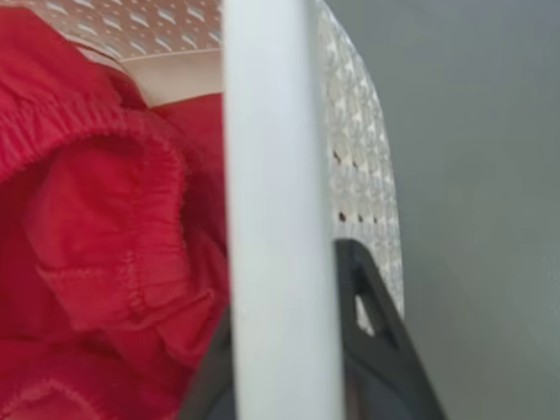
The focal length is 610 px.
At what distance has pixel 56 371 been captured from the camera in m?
0.157

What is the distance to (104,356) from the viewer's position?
6.33 inches

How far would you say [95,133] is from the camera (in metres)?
0.141

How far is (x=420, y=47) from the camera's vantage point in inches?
9.91

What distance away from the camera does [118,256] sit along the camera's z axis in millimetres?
149

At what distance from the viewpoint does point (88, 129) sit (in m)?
0.139

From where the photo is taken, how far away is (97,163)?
0.147 metres
